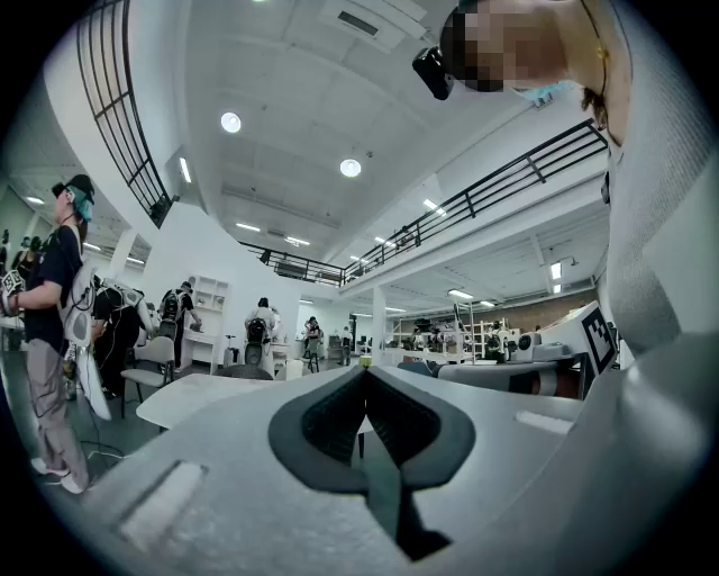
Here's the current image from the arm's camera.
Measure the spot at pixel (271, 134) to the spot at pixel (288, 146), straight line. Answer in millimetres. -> 606 millimetres
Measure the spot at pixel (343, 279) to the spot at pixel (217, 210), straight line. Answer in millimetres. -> 6129 millimetres
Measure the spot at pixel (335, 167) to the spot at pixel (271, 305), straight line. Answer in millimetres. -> 4383 millimetres
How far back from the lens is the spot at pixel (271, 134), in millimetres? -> 3471 millimetres
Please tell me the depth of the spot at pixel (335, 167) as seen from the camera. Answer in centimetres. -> 459.1 centimetres
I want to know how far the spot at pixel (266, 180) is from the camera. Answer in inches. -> 198.6 inches
